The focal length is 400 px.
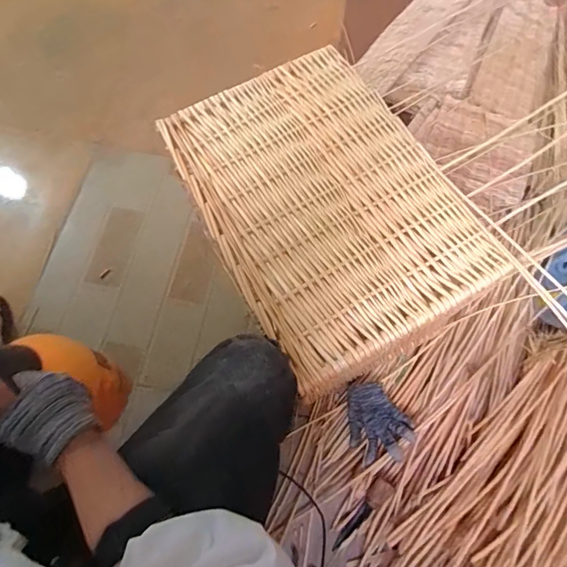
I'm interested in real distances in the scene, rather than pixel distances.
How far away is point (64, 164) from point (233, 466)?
93.6cm

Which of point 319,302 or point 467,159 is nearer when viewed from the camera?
point 319,302

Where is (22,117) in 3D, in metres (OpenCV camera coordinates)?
(-0.672, -0.427, 1.034)

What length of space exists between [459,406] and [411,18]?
1.112 metres

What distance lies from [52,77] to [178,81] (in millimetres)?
386

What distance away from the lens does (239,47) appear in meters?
1.354

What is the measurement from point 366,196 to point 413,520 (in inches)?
22.21

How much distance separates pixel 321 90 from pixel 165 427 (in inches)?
22.74

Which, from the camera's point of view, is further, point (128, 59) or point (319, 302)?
point (128, 59)

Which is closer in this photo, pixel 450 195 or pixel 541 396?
pixel 450 195

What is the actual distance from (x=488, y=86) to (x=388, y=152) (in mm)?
683

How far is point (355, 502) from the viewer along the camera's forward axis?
0.749m

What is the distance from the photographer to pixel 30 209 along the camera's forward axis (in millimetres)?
966

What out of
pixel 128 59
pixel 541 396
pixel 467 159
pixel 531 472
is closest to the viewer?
pixel 531 472

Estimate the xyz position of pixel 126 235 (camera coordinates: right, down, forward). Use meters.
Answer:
(-0.374, -0.114, 0.957)

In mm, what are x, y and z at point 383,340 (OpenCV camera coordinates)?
(131, 76, 529)

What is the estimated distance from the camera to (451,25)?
1.156 metres

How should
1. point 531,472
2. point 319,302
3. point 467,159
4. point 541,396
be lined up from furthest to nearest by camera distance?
point 467,159 > point 541,396 > point 531,472 > point 319,302

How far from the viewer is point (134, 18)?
1.340m

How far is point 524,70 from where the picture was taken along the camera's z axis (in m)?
1.138

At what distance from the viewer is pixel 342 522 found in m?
0.744

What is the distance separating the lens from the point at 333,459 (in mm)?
778

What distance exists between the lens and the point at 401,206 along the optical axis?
600mm
